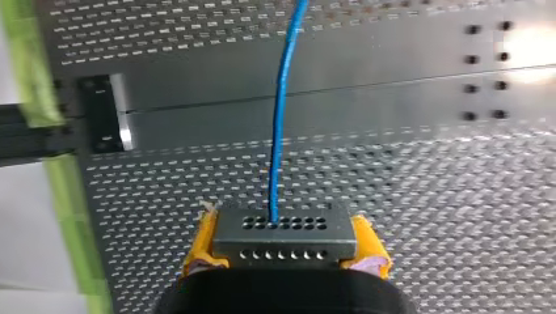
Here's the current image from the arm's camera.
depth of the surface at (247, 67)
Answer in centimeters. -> 46.2
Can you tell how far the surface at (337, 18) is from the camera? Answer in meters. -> 0.430
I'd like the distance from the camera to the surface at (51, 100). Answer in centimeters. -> 51.8
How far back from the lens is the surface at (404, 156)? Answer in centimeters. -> 45.8
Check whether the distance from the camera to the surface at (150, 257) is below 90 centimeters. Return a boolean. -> True
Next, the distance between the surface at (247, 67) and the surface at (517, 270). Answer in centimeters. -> 40.1
